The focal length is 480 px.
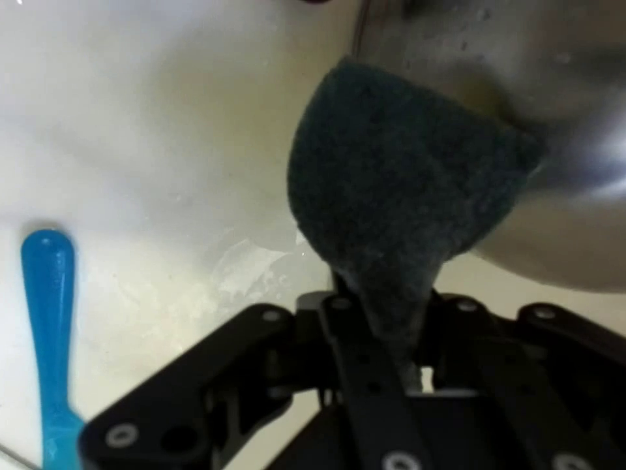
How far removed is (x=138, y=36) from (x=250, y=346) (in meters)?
0.154

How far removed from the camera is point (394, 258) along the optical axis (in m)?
0.135

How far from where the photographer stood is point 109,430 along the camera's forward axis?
8.1cm

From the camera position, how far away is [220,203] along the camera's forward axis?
0.227m

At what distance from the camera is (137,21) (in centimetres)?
19.6

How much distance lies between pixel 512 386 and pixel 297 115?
0.542ft

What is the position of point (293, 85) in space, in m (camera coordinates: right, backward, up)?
(-0.009, -0.221, 0.069)

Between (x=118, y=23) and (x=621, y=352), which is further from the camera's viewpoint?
(x=118, y=23)

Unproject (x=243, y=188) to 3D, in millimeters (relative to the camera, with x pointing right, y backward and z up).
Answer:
(-34, -228, 22)

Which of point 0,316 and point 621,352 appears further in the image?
point 0,316

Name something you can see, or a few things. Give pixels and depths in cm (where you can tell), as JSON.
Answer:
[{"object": "dark grey-green sponge", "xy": [399, 170]}, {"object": "blue-handled utensil", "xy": [49, 313], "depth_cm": 21.6}]

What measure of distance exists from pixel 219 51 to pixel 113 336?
14.4 centimetres

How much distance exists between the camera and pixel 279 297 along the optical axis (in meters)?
0.249

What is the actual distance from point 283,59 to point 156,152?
7.1cm

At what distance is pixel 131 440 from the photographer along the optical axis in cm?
7.9

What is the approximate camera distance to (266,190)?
232 mm

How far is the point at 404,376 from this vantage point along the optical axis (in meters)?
0.129

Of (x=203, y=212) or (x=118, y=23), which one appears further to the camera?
(x=203, y=212)
